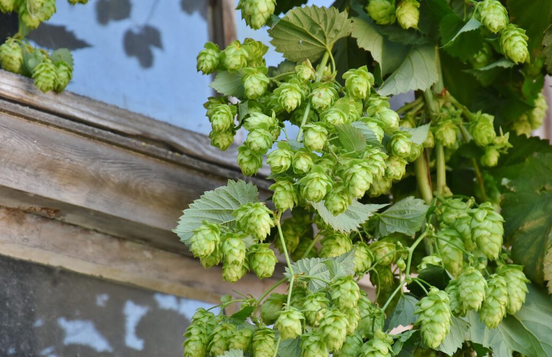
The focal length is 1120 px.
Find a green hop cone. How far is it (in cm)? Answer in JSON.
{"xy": [434, 317], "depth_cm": 64.8}
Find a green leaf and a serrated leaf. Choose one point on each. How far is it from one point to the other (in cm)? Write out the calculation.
Green leaf: pixel (216, 207), depth ≈ 67.3 cm
Serrated leaf: pixel (309, 31), depth ≈ 74.1 cm
Gap across the image ≈ 12.9 cm
Depth gap = 74.1 - 67.3 = 6.8 cm
Total distance = √(gap across the image² + depth gap²) = √(12.9² + 6.8²) = 14.6 cm
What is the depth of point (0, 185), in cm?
75.8
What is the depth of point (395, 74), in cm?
76.6
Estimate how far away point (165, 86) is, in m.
0.925
